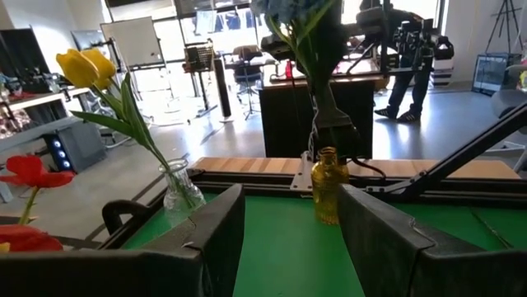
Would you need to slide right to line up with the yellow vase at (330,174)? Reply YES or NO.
YES.
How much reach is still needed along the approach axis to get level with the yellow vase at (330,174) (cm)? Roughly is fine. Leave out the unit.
31
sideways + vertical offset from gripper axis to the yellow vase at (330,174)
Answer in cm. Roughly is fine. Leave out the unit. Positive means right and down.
(10, 13)
